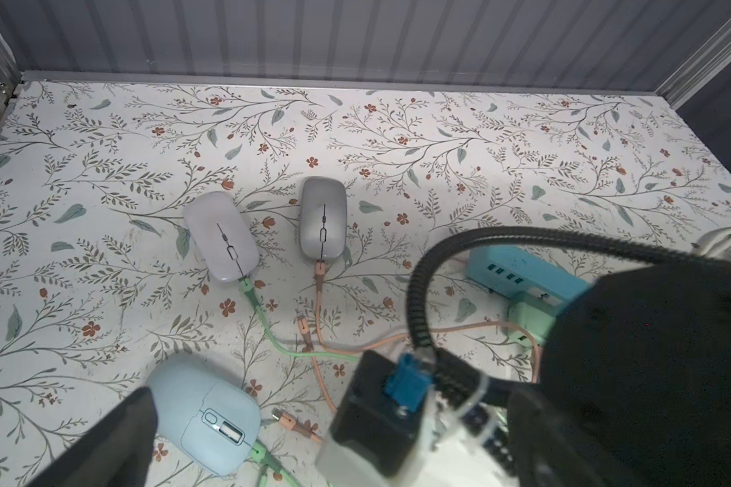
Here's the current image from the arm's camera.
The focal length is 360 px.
What left-right shift would put the TCP in line with the white mouse at pixel column 215, row 222?
(1) left 12.6cm
(2) right 12.6cm
-> 1
Approach-axis distance from fingertips to the white mouse at pixel column 215, row 222, please.
(1) 27.9cm
(2) 48.2cm
(3) 83.3cm
(4) 16.2cm
-> 1
